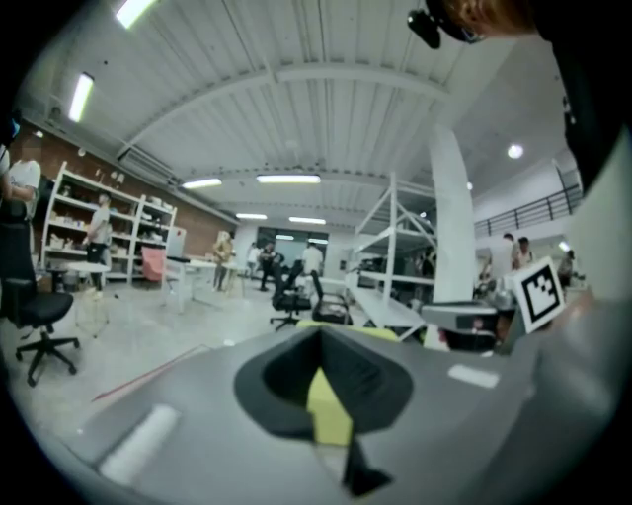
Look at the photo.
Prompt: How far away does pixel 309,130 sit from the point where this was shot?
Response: Depth: 1.7 metres.

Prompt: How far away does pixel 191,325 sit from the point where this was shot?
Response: Depth: 1.5 metres.

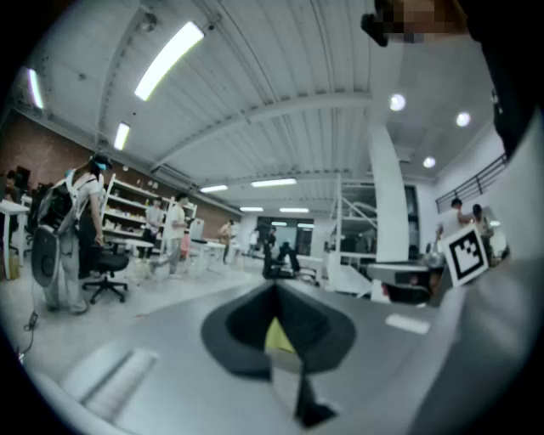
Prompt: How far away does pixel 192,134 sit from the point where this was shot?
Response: Depth: 2.0 metres.

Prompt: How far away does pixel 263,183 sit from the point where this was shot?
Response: Depth: 3.2 metres.

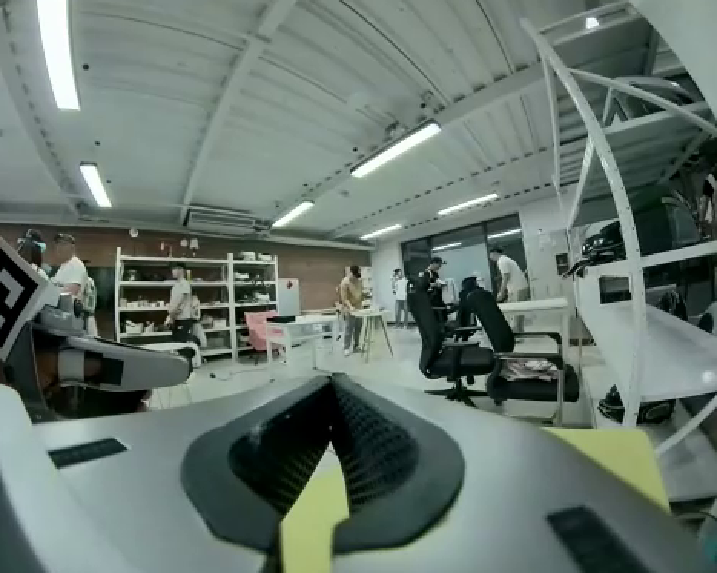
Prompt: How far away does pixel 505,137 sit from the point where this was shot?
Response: Depth: 2.6 metres.

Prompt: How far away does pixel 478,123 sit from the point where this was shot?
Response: Depth: 2.3 metres.

